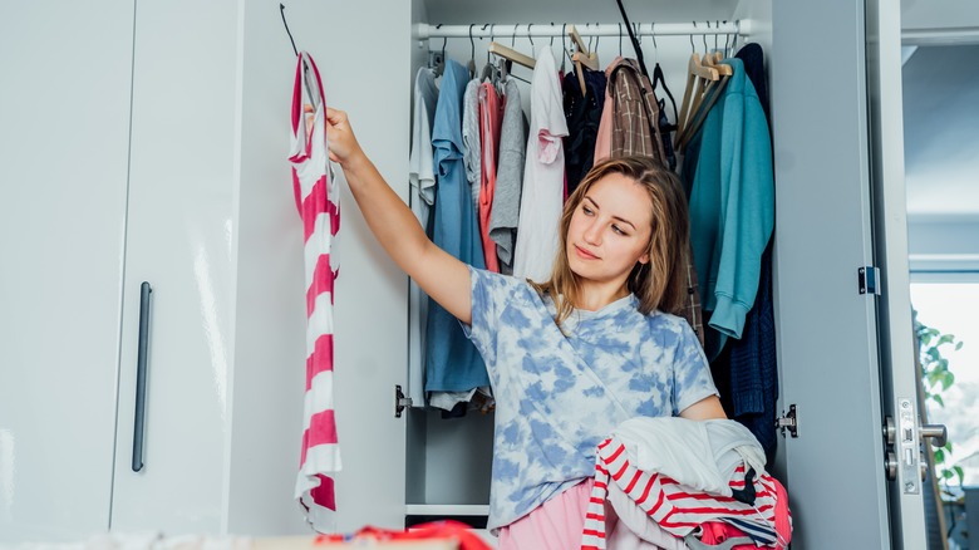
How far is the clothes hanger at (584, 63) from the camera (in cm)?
232.2
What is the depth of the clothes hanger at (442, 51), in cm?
256.6
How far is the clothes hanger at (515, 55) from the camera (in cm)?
229.8
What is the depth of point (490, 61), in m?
2.395
